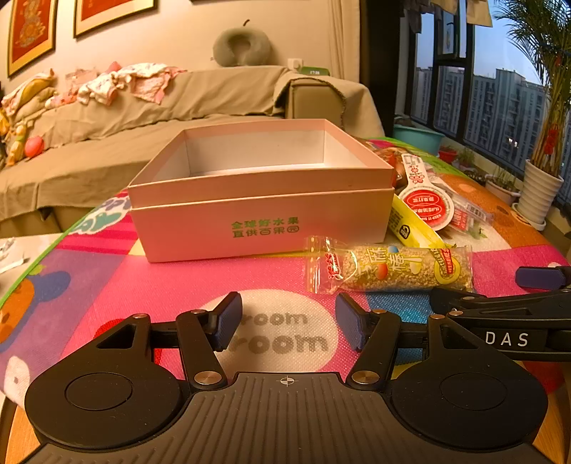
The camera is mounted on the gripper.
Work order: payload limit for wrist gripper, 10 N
Does the spot at pixel 325,180 appear closer to the camera than the spot at pixel 398,152 in this picture? Format: JSON
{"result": true}
The spot at pixel 236,132 is it farther from camera than the spot at pixel 297,259? Format: JSON
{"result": true}
what is distance of the spot at pixel 215,86 to the camera
Measure in mm. Format: JSON
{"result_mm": 1201}
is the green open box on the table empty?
Box is pink, not green; looks empty.
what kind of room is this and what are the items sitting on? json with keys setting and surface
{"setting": "living room", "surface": "table with a colorful cover"}
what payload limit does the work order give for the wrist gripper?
The work order gives a payload limit of 10 N.
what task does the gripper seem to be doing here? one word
Packing
